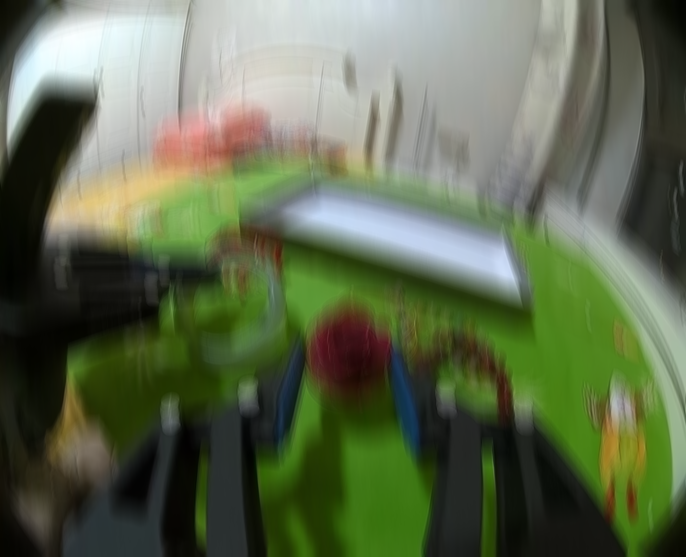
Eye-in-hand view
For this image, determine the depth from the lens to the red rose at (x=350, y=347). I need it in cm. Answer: Looks like 10.9 cm.
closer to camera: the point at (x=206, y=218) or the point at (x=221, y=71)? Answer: The closer one is the point at (x=206, y=218).
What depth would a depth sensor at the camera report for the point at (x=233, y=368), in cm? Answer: Approximately 14.8 cm.
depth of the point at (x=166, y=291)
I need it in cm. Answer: Around 11.4 cm.
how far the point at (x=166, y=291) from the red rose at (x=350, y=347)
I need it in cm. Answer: Around 9.7 cm, point to point.
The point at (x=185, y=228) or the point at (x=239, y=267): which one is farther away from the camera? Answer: It's the point at (x=185, y=228).
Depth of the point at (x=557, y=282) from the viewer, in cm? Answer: Close to 27.9 cm.
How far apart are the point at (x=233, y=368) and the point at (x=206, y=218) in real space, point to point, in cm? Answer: ~24.1 cm
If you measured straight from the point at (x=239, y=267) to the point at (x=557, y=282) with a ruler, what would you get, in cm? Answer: My estimate is 38.0 cm.
